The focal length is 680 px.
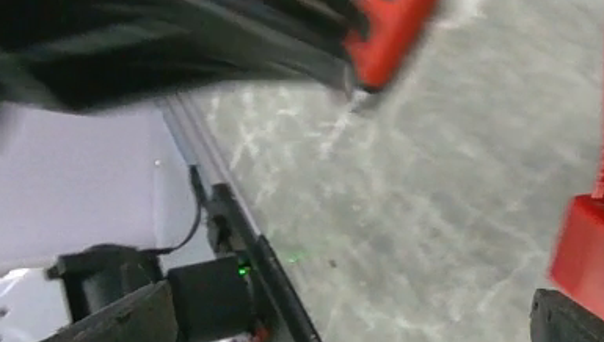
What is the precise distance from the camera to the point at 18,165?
29.30 inches

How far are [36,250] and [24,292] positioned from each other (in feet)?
1.284

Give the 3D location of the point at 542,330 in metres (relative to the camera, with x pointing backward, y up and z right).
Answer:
(-0.132, -0.032, 0.049)

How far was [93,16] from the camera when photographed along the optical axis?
16.2cm

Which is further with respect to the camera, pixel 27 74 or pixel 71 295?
pixel 71 295

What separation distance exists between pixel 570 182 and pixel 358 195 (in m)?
0.160

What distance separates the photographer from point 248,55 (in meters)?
0.163

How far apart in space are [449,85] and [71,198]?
1.974ft

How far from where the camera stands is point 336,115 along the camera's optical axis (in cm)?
39.2

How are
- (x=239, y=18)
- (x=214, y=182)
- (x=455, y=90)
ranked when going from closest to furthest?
(x=239, y=18) < (x=455, y=90) < (x=214, y=182)

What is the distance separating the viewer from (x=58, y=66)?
0.173 meters

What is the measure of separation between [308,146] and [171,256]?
1.201ft

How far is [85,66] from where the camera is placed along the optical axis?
174 mm

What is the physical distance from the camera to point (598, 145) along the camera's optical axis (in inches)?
8.66

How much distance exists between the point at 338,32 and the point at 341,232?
0.259m

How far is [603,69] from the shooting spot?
0.215 meters

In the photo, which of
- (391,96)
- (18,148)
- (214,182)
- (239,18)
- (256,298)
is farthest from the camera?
(18,148)

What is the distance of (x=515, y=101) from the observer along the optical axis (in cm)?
25.6

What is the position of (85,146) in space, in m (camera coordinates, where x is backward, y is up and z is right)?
(-0.762, 0.025, -0.230)

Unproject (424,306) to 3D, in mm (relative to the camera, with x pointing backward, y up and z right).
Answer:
(-332, -68, 61)

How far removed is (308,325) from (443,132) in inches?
8.62

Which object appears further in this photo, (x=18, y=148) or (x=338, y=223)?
(x=18, y=148)

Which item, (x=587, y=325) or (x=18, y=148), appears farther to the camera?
(x=18, y=148)
